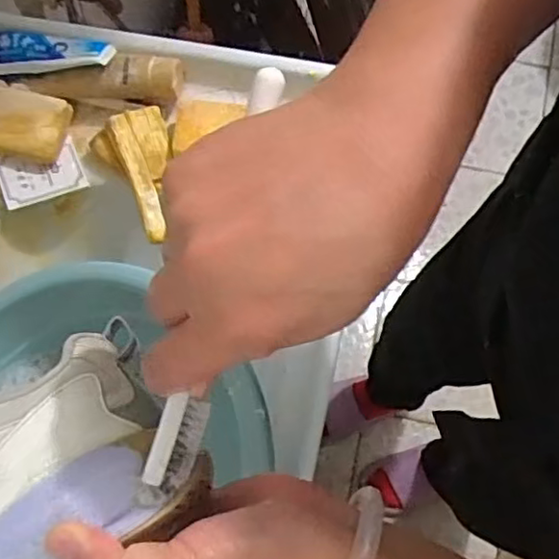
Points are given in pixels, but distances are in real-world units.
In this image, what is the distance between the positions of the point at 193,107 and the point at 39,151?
0.501ft

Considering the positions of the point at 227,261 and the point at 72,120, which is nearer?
the point at 227,261

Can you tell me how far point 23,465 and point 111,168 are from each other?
42.3cm

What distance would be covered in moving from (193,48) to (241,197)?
1.550 feet

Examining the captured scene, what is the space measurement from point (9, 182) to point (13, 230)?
54 mm

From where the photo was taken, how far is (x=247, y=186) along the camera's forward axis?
8.26 inches

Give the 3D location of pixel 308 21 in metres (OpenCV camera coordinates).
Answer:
(0.069, -0.620, 1.594)

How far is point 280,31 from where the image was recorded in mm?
1555

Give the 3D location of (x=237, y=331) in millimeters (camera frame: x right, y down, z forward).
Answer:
(-13, 17, 204)

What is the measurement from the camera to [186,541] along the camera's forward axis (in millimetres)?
243

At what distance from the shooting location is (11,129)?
1.986 feet

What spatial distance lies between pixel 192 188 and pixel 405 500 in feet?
3.742

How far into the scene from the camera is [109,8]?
702 mm

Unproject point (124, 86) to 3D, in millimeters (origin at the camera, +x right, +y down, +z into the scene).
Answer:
(-149, -186, 628)

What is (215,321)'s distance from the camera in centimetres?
20.4

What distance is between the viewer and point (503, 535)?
743 mm

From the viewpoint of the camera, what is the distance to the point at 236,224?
203mm

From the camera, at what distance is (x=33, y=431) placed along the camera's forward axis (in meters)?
0.257

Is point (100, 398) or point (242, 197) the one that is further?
point (100, 398)

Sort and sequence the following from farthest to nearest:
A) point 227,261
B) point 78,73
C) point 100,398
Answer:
point 78,73
point 100,398
point 227,261

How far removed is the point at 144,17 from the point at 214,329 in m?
1.658

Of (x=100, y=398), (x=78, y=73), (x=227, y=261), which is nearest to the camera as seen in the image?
(x=227, y=261)

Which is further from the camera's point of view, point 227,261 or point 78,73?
point 78,73
